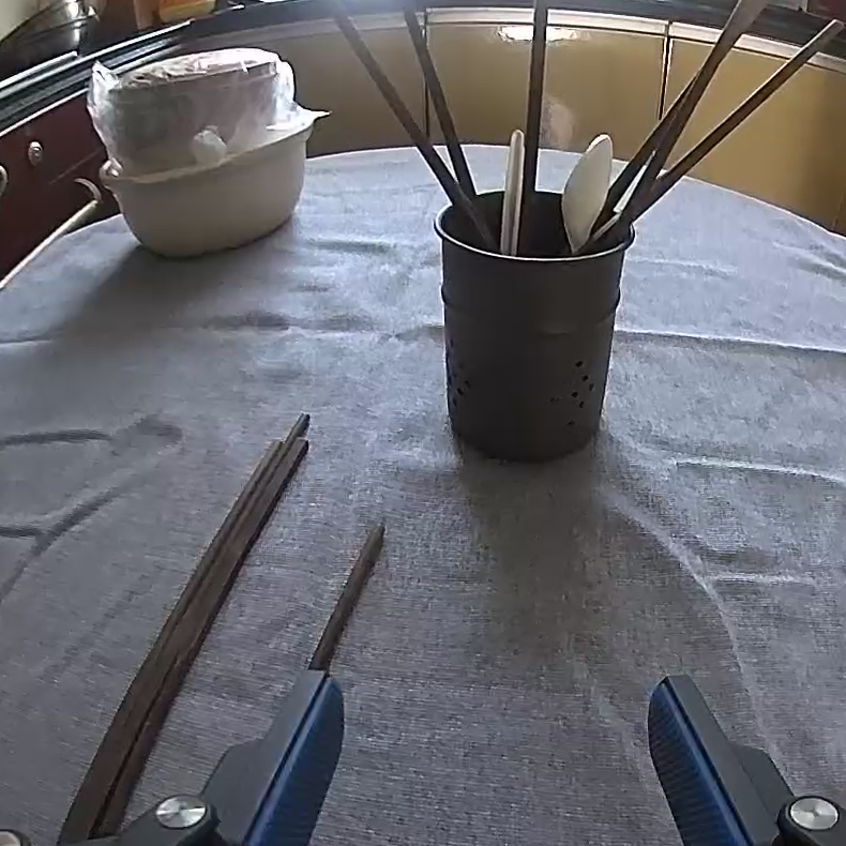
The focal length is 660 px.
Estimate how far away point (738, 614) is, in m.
0.241
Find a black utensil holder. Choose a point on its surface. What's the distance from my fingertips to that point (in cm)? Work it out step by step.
Where the fingertips would meet: at (495, 691), depth ≈ 12.9 cm
Black utensil holder: at (529, 328), depth ≈ 24.7 cm
Ahead = object depth − fingertip depth = 24.7 − 12.9 = 11.8 cm
Right of the fingertips ≈ 1.4 cm
Down from the fingertips ≈ -10.7 cm
Straight-line distance = √(ahead² + right² + down²) = √(11.8² + 1.4² + (-10.7)²) = 16.0 cm
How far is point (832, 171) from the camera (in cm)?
105.9
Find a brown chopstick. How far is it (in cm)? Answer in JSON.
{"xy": [374, 541], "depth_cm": 26.3}
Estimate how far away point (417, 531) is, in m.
0.269
